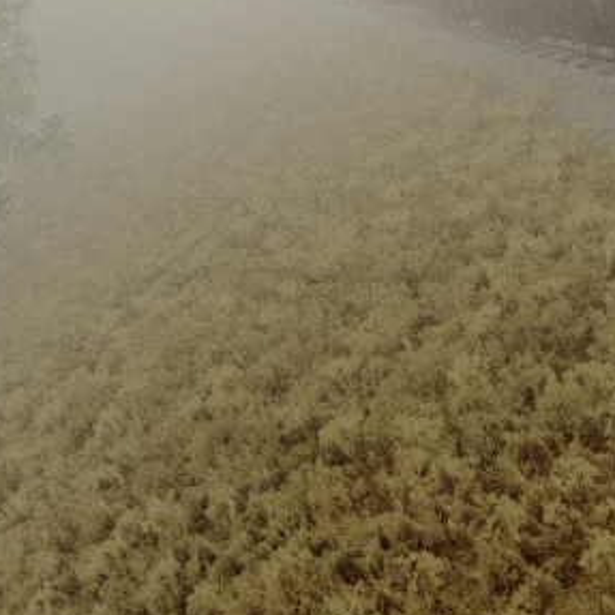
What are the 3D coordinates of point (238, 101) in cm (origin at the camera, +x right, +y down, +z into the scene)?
(-314, -947, 3004)

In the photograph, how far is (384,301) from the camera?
1164cm

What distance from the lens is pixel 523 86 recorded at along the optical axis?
57.0 feet

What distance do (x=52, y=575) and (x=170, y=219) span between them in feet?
38.4

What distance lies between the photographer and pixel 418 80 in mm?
21707

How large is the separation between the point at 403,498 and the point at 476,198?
6336 millimetres

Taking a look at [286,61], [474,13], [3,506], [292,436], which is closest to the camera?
[292,436]

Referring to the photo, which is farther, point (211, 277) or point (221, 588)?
point (211, 277)

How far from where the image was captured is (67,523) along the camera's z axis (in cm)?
1028

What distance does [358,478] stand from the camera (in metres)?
8.87

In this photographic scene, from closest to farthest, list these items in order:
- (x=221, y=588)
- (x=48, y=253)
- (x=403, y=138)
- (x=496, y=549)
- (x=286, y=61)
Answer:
(x=496, y=549), (x=221, y=588), (x=403, y=138), (x=48, y=253), (x=286, y=61)

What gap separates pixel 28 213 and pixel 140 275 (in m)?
13.5

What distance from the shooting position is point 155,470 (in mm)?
10275

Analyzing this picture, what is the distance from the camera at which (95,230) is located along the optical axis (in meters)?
20.8

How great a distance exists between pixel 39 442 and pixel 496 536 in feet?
25.8

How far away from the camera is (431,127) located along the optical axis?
17646 millimetres

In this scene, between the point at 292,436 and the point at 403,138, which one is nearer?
the point at 292,436

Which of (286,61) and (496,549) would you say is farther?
(286,61)

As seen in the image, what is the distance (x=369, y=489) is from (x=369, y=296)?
13.3 ft

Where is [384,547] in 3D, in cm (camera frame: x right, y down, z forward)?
(83, 251, 831)

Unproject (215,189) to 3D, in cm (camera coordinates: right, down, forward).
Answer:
(-265, -345, 1926)
